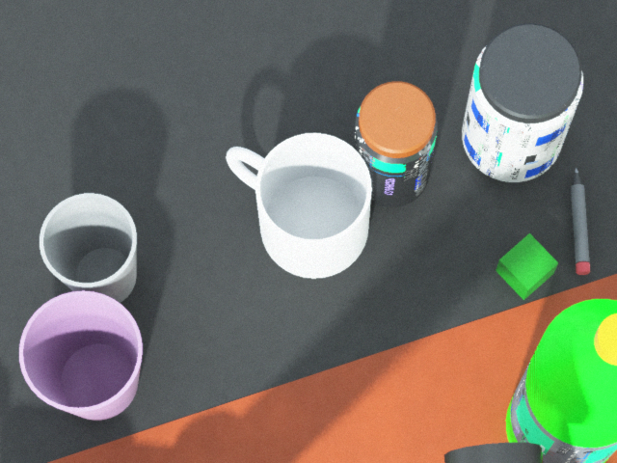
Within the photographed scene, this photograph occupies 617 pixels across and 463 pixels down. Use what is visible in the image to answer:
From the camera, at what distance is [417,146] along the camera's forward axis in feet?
4.54

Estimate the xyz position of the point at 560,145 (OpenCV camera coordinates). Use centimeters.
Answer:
(20.0, -6.8, 147.4)

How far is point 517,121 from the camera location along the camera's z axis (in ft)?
4.54

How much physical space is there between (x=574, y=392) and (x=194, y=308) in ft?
1.27

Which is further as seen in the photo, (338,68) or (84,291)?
(338,68)

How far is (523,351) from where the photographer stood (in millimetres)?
1479

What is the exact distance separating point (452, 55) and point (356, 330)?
9.78 inches

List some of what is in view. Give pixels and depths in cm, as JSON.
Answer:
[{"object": "cube", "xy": [526, 266], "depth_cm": 146.5}]

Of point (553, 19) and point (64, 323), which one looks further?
point (553, 19)

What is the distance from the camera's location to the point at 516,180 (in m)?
1.51

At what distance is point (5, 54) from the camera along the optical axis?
5.101ft

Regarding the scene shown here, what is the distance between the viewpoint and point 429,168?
1468 mm

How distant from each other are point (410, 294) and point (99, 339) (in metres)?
0.25

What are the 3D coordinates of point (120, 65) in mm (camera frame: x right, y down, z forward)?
(-157, -139, 1551)

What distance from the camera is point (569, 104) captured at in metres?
1.38

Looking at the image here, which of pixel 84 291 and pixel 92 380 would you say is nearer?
pixel 84 291

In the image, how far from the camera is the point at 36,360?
55.33 inches

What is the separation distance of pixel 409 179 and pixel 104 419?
30.4 centimetres
